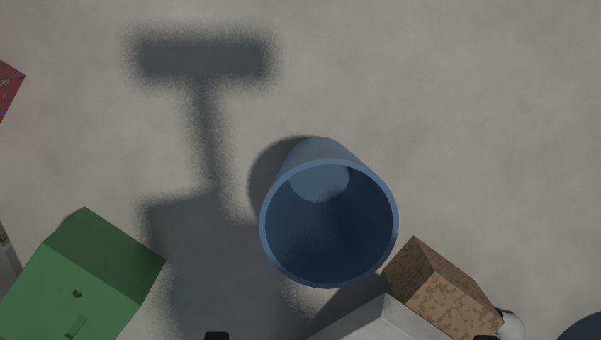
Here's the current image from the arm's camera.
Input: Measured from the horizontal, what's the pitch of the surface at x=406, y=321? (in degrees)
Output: 62
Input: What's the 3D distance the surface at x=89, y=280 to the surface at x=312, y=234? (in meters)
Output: 0.13
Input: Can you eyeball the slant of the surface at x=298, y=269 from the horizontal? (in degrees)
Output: 84
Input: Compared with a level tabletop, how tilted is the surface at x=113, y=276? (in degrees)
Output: 90
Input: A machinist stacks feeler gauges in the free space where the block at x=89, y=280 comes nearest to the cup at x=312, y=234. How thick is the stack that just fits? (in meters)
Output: 0.10
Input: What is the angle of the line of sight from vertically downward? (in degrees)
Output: 16
